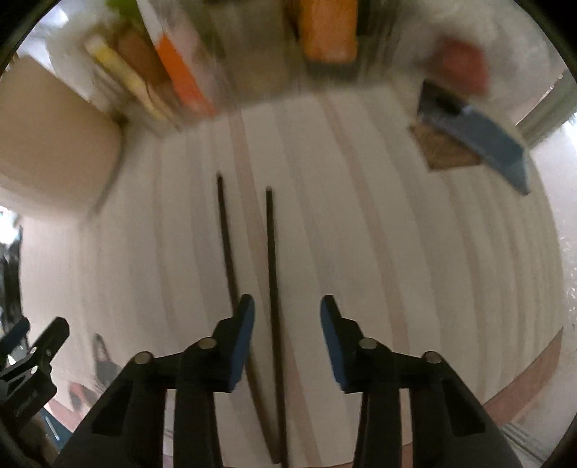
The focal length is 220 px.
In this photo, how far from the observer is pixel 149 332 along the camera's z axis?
147 mm

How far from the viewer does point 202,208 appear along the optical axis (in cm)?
15.4

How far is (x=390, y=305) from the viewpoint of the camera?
5.08 inches

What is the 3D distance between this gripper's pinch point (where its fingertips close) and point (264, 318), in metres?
0.03

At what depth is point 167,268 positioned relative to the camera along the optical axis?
0.15 m

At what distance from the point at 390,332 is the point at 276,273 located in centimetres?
8.5

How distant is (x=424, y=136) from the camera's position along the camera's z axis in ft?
0.46

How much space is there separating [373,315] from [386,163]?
0.10 m

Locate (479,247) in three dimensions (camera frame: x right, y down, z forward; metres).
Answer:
(0.141, 0.003, 0.123)

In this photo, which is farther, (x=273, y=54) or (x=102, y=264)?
(x=102, y=264)

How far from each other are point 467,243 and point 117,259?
29.3cm

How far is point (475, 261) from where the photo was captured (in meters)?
0.12

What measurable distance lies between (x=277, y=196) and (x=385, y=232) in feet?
0.25

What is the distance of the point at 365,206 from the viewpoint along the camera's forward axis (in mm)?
139

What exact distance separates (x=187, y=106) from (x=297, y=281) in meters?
0.17

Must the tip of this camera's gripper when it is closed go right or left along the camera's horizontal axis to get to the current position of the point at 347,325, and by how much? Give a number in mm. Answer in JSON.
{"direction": "right", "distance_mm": 22}

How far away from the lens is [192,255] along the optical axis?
151 mm

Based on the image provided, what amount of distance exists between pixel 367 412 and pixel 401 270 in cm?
10.2

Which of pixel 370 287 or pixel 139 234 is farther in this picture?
pixel 139 234

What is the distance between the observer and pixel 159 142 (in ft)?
0.56

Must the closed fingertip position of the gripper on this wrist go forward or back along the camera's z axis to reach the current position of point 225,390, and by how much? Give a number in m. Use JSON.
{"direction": "back", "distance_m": 0.069}

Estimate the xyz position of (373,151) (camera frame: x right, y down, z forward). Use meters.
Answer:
(0.059, -0.066, 0.143)

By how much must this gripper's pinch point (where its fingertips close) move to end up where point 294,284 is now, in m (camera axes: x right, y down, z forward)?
(0.001, -0.010, 0.011)

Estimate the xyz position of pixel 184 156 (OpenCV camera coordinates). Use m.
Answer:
(-0.090, -0.073, 0.162)
